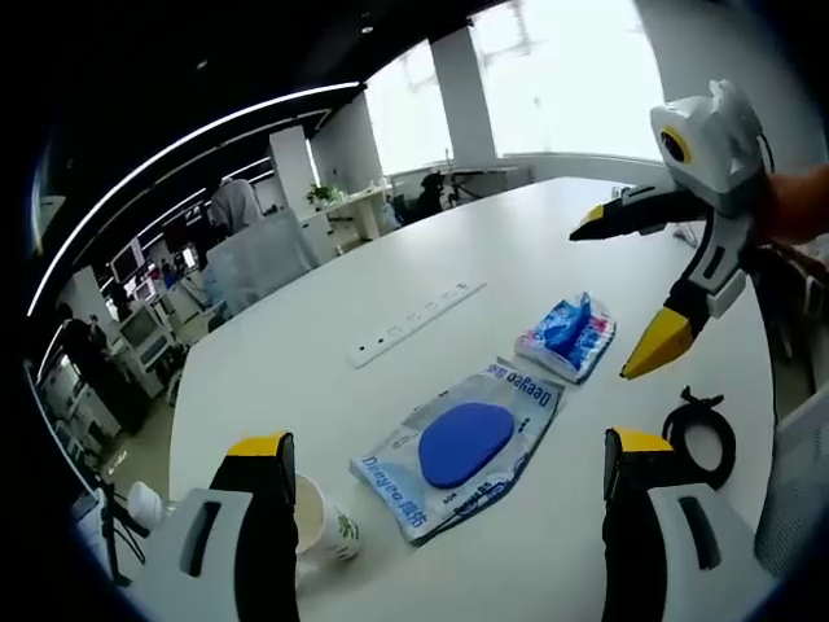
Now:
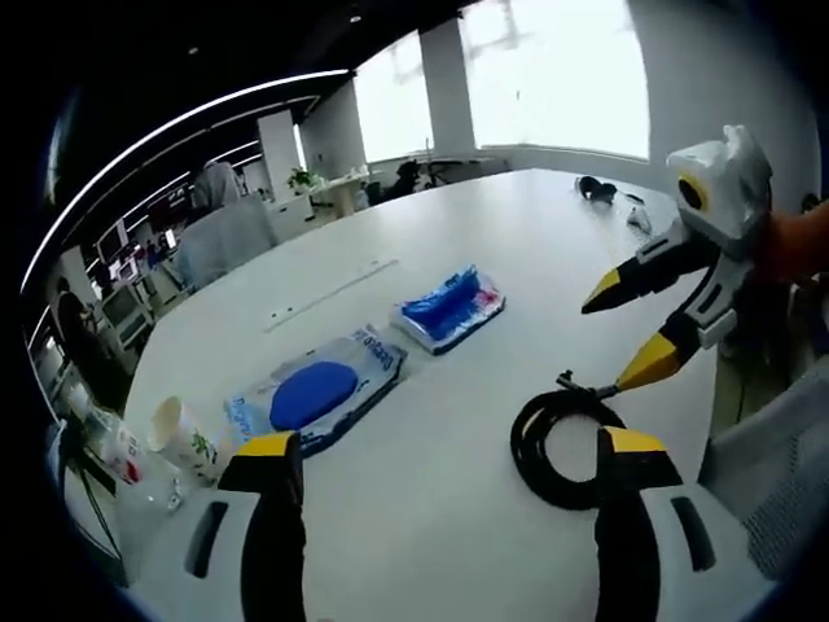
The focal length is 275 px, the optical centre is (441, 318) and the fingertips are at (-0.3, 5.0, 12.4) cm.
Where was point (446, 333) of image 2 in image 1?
[580, 363]
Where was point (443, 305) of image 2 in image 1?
[573, 335]
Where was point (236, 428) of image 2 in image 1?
[382, 494]
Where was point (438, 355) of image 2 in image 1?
[580, 385]
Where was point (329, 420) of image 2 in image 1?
[502, 466]
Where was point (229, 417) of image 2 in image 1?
[366, 482]
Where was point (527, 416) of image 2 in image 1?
[669, 431]
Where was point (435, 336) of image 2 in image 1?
[576, 366]
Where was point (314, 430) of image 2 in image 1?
[488, 480]
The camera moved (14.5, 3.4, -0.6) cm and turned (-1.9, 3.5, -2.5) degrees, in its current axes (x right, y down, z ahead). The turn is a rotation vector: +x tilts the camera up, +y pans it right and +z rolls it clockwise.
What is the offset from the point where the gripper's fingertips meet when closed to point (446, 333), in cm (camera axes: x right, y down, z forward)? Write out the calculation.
Same point in image 1: (580, 363)
Lens distortion: too large to triangulate
Depth by eye: about 32.4 cm
Right of the camera = (x - centre x) * depth / focal length = (446 - 441) * 32.4 / 275 = 0.6 cm
Down from the camera = (y - centre y) * depth / focal length = (333 - 318) * 32.4 / 275 = 1.8 cm
Offset = (right, down, depth) - fingertips = (0.6, 1.8, 32.4) - (-0.3, 5.0, 12.4) = (0.9, -3.2, 20.0) cm
Between the fingers? no
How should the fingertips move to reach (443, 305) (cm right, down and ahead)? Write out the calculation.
Same point in image 1: (573, 335)
Lens distortion: too large to triangulate
Depth by eye: about 34.4 cm
Right of the camera = (x - centre x) * depth / focal length = (443 - 441) * 34.4 / 275 = 0.3 cm
Down from the camera = (y - centre y) * depth / focal length = (305 - 318) * 34.4 / 275 = -1.6 cm
Offset = (right, down, depth) - fingertips = (0.3, -1.6, 34.4) - (-0.3, 5.0, 12.4) = (0.6, -6.6, 22.0) cm
Between the fingers? no
